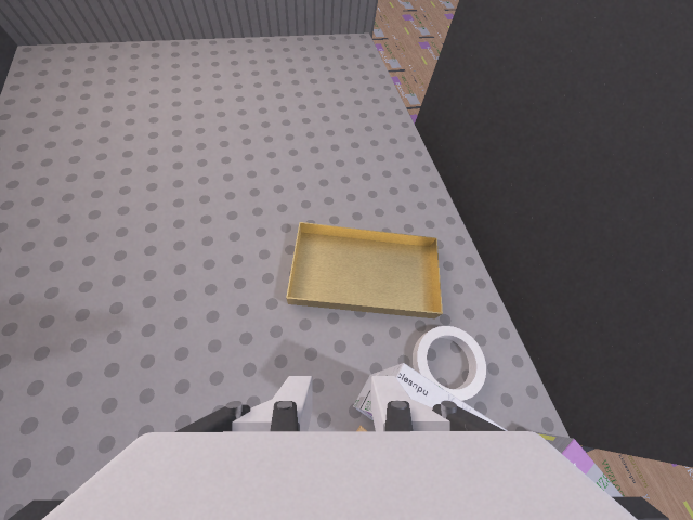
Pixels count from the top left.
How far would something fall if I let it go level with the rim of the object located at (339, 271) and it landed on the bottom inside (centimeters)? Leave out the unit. 3.1
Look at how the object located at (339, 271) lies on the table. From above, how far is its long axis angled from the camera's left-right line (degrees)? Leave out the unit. 4
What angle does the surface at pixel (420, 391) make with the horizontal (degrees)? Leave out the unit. 0
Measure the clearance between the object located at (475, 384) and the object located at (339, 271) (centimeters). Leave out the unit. 1.7
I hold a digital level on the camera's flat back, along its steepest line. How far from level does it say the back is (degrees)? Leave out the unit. 26
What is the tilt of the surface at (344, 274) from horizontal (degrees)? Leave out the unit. 0
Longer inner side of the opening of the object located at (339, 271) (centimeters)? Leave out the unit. 23.8
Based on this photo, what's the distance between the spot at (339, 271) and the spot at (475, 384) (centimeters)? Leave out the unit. 26.7
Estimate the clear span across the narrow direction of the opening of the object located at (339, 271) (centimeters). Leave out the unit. 13.3
